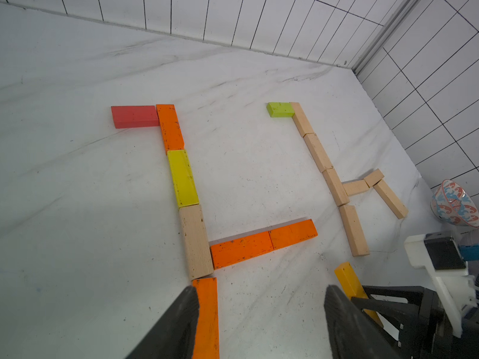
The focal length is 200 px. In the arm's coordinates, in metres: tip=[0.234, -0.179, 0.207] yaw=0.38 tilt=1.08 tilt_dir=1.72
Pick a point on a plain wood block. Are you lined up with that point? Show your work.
Plain wood block: pixel (196, 243)
Spot straight below the gripper: (194, 307)
Offset right in the image ≈ -0.010 m
Offset up in the image ≈ 0.066 m
Image right, in the arm's axes = (cos(yaw), sin(yaw)) = (cos(0.38), sin(0.38)) = (0.929, 0.371)
Image up, in the arm's axes = (-sin(yaw), cos(yaw)) = (-0.371, 0.929)
Move = offset right · image right + offset up · image up = -0.010 · (0.929, 0.371) + 0.066 · (-0.371, 0.929) = (-0.034, 0.058) m
Goal = tip + move = (0.234, -0.179) + (-0.034, 0.058) = (0.200, -0.121) m
Length of the move = √((-0.034)² + 0.058²) = 0.067 m
Lined up (within 0.02 m)? 0.067 ≥ 0.02, so no
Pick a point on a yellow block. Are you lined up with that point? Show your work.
Yellow block: pixel (182, 176)
Spot straight below the gripper: (194, 307)
Offset right in the image ≈ -0.045 m
Offset up in the image ≈ 0.152 m
Image right, in the arm's axes = (cos(yaw), sin(yaw)) = (cos(0.38), sin(0.38)) = (0.929, 0.371)
Image up, in the arm's axes = (-sin(yaw), cos(yaw)) = (-0.371, 0.929)
Move = offset right · image right + offset up · image up = -0.045 · (0.929, 0.371) + 0.152 · (-0.371, 0.929) = (-0.098, 0.125) m
Goal = tip + move = (0.234, -0.179) + (-0.098, 0.125) = (0.136, -0.054) m
Length of the move = √((-0.098)² + 0.125²) = 0.159 m
Lined up (within 0.02 m)? 0.159 ≥ 0.02, so no
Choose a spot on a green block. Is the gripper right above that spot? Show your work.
Green block: pixel (278, 109)
Spot straight below the gripper: (194, 307)
Offset right in the image ≈ 0.121 m
Offset up in the image ≈ 0.358 m
Image right, in the arm's axes = (cos(yaw), sin(yaw)) = (cos(0.38), sin(0.38)) = (0.929, 0.371)
Image up, in the arm's axes = (-sin(yaw), cos(yaw)) = (-0.371, 0.929)
Move = offset right · image right + offset up · image up = 0.121 · (0.929, 0.371) + 0.358 · (-0.371, 0.929) = (-0.020, 0.377) m
Goal = tip + move = (0.234, -0.179) + (-0.020, 0.377) = (0.214, 0.198) m
Length of the move = √((-0.020)² + 0.377²) = 0.378 m
Lined up (within 0.02 m)? 0.378 ≥ 0.02, so no
